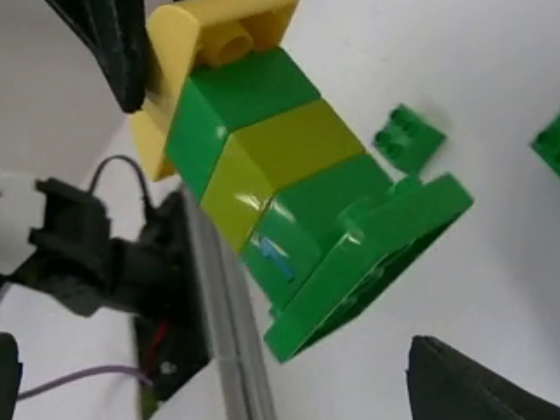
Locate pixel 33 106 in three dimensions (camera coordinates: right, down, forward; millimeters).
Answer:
(-290, -121, 793)

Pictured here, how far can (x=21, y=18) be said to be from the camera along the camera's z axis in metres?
0.712

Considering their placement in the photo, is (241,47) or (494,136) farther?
(494,136)

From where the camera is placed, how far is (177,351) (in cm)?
56.1

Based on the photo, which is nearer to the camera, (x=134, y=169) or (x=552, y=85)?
(x=552, y=85)

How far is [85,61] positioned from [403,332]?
0.529 metres

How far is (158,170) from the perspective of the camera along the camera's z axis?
202 mm

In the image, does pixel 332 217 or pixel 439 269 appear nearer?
pixel 332 217

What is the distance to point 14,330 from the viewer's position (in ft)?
3.107

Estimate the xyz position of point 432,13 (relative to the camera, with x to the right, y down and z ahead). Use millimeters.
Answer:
(100, -129, 464)

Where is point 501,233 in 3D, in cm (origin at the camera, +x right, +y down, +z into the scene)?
(11.5, 1.3, 36.1)

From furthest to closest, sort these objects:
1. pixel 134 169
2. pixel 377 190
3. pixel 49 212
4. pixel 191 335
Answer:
1. pixel 134 169
2. pixel 191 335
3. pixel 49 212
4. pixel 377 190

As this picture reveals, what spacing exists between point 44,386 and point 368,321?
481mm

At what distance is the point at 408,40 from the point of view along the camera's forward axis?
47.4 centimetres

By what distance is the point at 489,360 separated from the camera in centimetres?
33.9

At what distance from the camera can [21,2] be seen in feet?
2.302

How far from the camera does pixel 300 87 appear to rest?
0.181 meters

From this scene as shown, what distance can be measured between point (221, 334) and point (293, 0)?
38.8cm

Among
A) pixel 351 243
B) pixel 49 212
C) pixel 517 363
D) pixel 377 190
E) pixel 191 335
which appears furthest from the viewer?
pixel 191 335

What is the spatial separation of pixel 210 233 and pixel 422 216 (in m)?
0.464

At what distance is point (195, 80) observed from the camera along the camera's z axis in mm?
172

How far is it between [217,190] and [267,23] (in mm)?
44

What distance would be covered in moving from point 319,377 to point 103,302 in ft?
0.711
